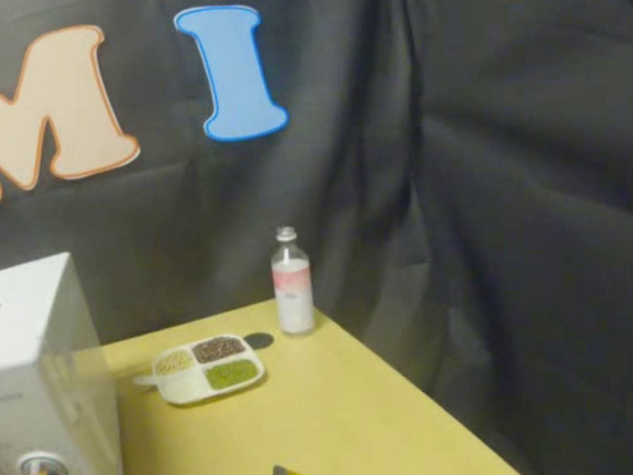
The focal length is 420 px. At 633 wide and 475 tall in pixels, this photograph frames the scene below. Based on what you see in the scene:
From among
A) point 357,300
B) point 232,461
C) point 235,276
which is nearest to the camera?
point 232,461

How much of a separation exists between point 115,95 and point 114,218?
243mm

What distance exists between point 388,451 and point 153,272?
50.8 centimetres

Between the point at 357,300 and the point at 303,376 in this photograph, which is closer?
the point at 303,376

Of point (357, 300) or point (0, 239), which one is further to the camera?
point (357, 300)

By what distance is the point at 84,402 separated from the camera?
0.881 ft

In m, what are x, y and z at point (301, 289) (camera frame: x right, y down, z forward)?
(-0.022, 0.089, 0.621)

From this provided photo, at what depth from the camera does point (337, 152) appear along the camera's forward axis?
0.775 m

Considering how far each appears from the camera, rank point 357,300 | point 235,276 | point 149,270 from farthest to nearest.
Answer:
point 357,300 > point 235,276 > point 149,270

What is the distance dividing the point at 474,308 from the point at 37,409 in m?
0.847

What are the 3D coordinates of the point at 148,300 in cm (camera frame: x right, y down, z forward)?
(-29.9, 12.7, 66.9)

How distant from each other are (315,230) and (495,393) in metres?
0.596

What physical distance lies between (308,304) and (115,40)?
0.589 metres

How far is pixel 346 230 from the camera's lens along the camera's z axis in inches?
32.44

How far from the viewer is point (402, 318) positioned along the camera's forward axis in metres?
0.916

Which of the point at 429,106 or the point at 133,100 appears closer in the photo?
the point at 133,100

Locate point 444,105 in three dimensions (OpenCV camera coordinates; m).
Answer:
(0.289, -0.309, 0.774)

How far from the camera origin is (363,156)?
2.684 ft

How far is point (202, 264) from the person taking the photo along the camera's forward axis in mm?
705

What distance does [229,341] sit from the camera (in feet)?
2.039

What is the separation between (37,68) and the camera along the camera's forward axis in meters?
0.496

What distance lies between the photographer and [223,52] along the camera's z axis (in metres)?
0.644

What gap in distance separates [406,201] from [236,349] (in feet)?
1.702
